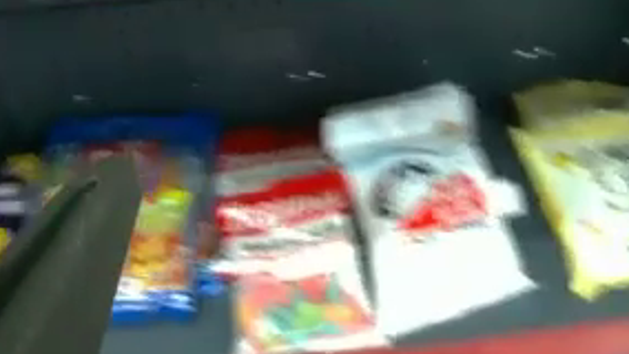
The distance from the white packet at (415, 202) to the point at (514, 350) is 0.156 meters.
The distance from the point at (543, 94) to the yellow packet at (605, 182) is 0.145 meters.
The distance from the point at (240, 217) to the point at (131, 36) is 0.209 meters.
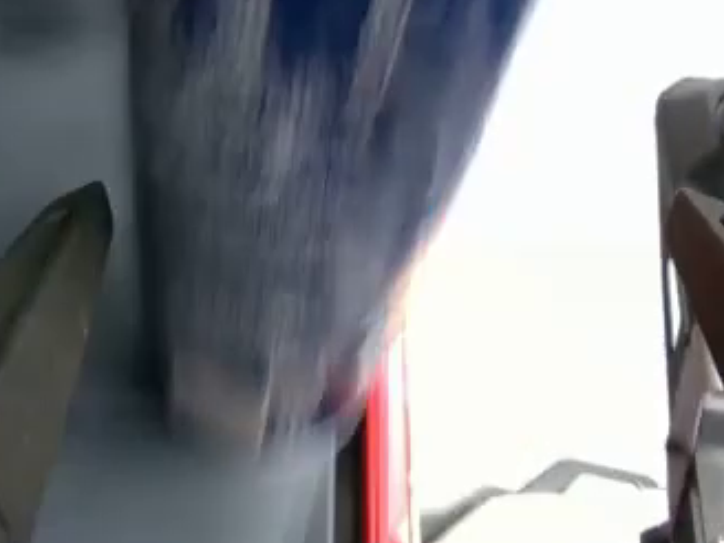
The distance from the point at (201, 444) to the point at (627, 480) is 0.982 meters.
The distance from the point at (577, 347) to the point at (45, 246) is 1.131 meters.
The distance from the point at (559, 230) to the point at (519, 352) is 0.254 meters.
